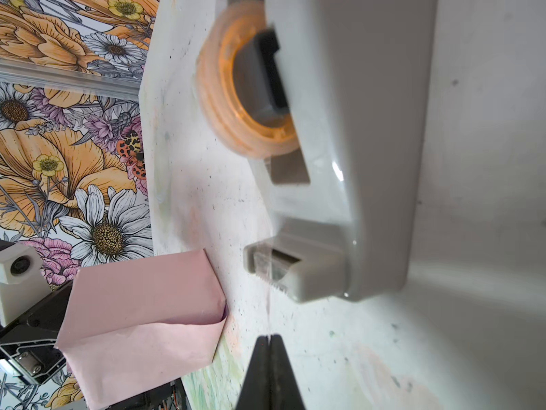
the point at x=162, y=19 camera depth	36.8 centimeters.
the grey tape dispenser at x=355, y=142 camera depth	6.2 centimeters.
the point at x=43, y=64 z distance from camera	62.6 centimeters.
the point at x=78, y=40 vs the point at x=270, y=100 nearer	The point at x=270, y=100.
